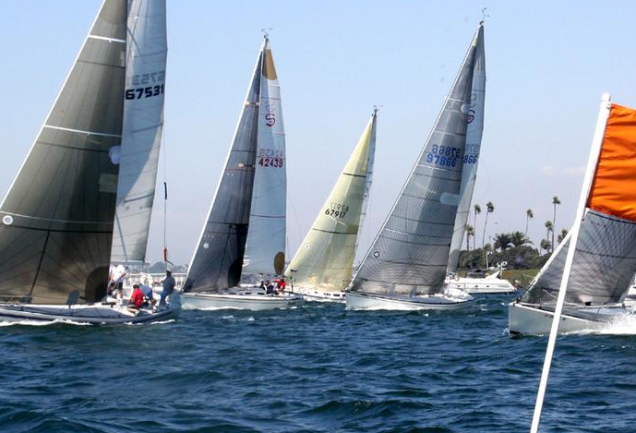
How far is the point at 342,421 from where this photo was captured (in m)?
16.9

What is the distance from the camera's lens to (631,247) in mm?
30686

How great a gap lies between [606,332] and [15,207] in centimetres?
1815

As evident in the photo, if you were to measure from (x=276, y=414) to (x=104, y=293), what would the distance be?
1804cm

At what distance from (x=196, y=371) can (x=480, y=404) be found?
657 cm

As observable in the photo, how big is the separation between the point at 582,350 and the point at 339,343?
7485mm

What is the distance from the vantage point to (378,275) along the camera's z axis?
154 ft

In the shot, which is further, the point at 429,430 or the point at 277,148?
the point at 277,148

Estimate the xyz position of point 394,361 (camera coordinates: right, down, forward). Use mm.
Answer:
(1862, 3516, 25352)

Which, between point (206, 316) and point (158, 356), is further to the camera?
point (206, 316)

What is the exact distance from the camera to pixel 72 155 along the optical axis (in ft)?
105

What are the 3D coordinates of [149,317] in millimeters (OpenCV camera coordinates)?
(-5473, 3256, 34005)

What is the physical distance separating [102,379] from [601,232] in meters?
15.8

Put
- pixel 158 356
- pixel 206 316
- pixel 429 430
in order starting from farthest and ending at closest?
pixel 206 316, pixel 158 356, pixel 429 430

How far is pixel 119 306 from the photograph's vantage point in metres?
34.3

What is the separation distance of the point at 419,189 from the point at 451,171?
1650 millimetres

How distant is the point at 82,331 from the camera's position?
3049cm

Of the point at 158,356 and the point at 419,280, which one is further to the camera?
the point at 419,280

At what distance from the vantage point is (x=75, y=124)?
1260 inches

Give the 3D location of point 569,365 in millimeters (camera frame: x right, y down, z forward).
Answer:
(5641, 3338, 23357)

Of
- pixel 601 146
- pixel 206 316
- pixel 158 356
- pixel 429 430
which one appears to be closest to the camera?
pixel 601 146

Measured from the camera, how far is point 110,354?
25.3 metres

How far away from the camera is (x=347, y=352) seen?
91.5 feet
